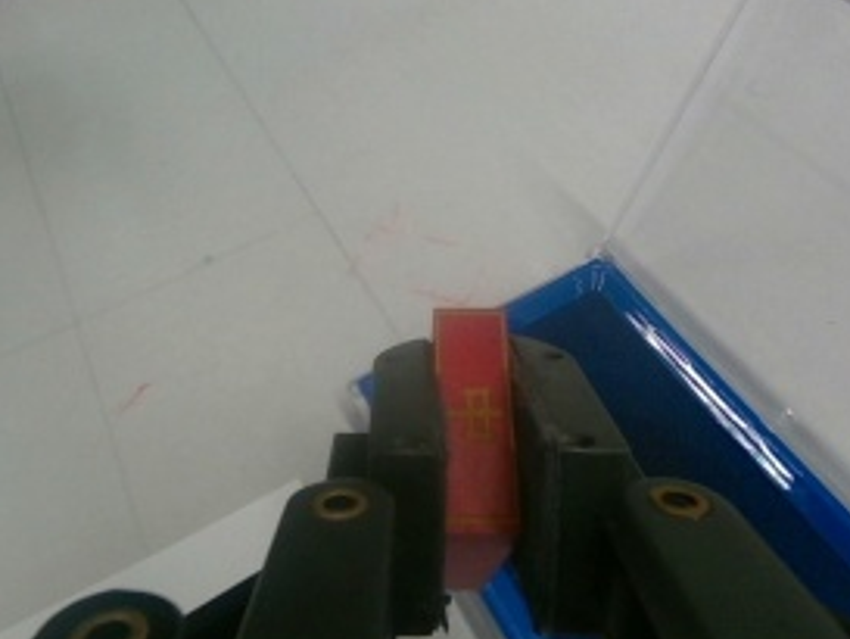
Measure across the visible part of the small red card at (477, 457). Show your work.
Physical span ~ 4.1 cm
Endpoints: (470, 311), (484, 582)
Span in the image = sqrt((484 - 470)**2 + (582 - 311)**2) = 271 px
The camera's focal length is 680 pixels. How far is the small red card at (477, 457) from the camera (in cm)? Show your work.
Distance from the camera = focal length * physical span / span in the image = 680 * 4.1 / 271 = 10.3 cm
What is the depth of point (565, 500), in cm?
7.5
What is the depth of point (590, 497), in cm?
7.5
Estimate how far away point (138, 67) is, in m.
0.30
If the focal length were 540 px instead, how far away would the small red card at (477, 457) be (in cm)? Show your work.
Distance from the camera = focal length * physical span / span in the image = 540 * 4.1 / 271 = 8.2 cm
